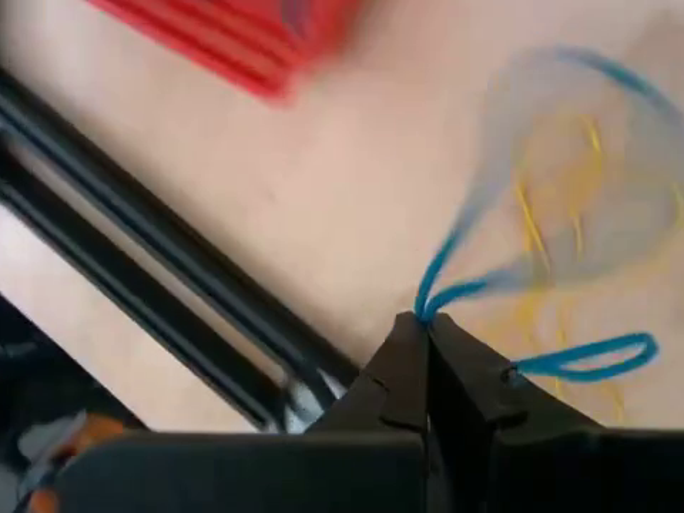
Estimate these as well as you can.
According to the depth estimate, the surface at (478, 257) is 208 mm from the camera.
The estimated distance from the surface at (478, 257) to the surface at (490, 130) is 57 mm.
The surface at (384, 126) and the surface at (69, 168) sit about 199 mm from each other.
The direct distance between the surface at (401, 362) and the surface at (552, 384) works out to 168 mm.
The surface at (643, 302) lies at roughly 182 mm from the camera.
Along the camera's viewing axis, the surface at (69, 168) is 288 mm out.
